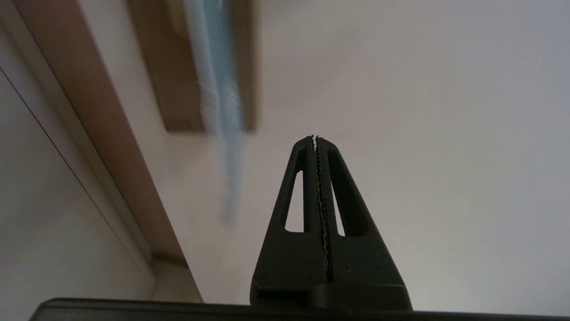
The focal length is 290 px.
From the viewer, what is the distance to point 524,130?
19.7 cm

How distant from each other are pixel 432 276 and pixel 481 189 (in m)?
0.193

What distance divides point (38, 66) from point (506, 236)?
651mm

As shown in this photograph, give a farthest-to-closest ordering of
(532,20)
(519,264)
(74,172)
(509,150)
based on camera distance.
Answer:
(74,172) → (519,264) → (509,150) → (532,20)

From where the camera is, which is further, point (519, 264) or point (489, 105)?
point (519, 264)

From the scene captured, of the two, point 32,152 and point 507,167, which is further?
point 32,152

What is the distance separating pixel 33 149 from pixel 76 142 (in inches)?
3.40

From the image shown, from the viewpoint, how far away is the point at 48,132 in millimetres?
463

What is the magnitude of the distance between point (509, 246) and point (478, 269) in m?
0.062

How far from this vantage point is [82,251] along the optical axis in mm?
619

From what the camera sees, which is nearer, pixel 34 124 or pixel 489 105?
pixel 489 105

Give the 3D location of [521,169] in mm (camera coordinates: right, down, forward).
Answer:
(191, 6, 226)

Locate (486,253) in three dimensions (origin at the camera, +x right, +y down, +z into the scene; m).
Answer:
(0.240, 0.110, 0.336)

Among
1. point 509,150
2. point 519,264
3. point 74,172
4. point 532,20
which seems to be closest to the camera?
point 532,20

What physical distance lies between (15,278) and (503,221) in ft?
2.339

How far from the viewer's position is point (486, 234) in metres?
0.301

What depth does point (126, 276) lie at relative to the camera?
0.793 m

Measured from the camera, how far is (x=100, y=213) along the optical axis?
0.654 metres

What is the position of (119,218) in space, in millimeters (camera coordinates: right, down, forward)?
(-417, 145, 724)

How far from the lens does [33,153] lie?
44.5cm

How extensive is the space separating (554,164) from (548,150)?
0.022m

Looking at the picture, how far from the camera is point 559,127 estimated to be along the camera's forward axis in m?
0.196

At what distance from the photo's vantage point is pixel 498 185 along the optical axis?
241mm
